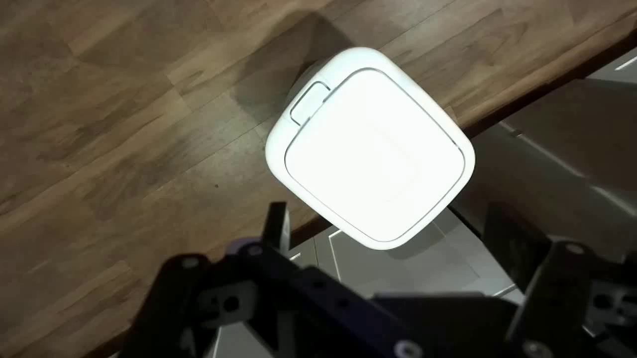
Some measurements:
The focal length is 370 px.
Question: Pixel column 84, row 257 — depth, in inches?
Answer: 53.8 inches

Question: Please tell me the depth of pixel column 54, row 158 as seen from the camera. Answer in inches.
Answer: 48.6 inches

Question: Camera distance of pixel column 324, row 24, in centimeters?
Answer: 117.6 centimeters

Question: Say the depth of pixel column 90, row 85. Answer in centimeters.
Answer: 117.1 centimeters

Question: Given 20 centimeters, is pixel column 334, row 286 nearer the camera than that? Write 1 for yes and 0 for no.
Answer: 1

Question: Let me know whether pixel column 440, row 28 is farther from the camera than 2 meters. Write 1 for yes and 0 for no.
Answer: 0

